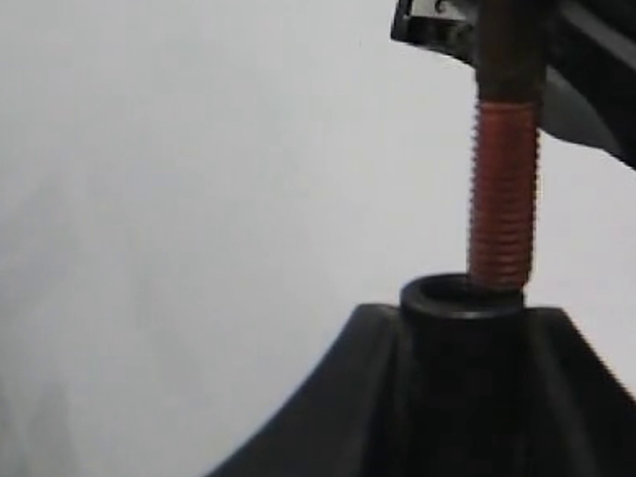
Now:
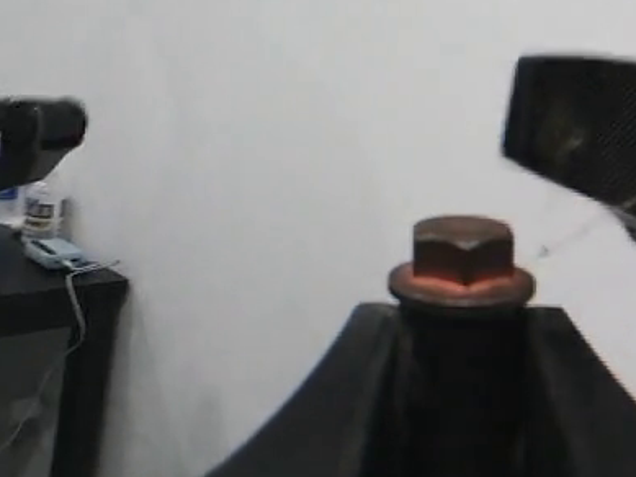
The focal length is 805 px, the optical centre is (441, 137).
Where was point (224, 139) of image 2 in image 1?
[66, 109]
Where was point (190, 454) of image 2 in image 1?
[33, 448]
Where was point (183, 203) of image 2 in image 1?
[21, 179]
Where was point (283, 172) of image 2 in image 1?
[131, 143]
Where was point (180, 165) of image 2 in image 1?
[16, 138]
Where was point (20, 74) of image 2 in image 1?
out of view
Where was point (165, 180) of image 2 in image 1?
[0, 155]
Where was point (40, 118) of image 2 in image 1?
out of view
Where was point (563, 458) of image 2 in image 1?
on the gripper
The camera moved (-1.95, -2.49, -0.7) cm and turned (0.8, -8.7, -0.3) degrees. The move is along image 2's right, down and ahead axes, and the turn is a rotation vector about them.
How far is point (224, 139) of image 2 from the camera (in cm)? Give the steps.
In image 1: (66, 109)
Lens distortion: small
Corrected for the turn = (66, 109) rotated by (-0.8, 8.7, 0.3) degrees = (206, 120)
Disparity in y = 120 - 139 = -19 px
Pixels from centre = 120 - 137 = -17 px
Depth = (focal length × move down - pixels from centre × move ahead) / disparity = (805 × (-2.49) - (-17) × (-0.7)) / (-19) = (-2004.45 - 11.9) / (-19) = -2016.35 / (-19) = 106.1 cm
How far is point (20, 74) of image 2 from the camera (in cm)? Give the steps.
In image 1: out of view, so can't triangulate
Depth ≈ 133.3 cm
